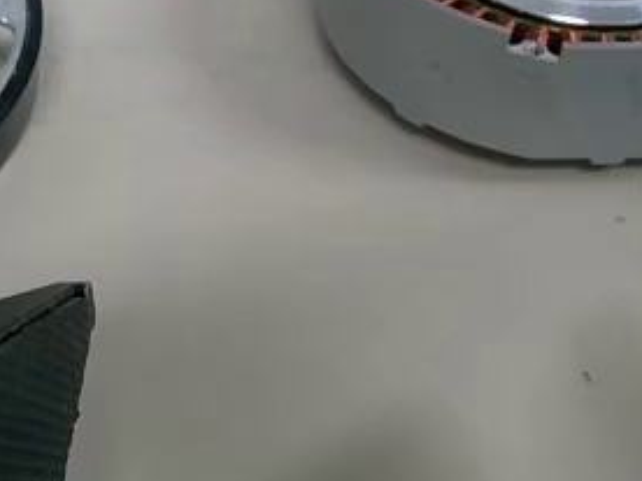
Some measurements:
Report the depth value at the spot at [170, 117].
16.2 centimeters
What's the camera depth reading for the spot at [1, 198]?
14.8 centimeters
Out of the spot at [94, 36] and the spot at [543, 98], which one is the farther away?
The spot at [94, 36]
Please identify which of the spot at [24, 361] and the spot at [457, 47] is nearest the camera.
The spot at [24, 361]
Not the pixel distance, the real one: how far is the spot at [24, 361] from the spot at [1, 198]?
7.4 centimeters
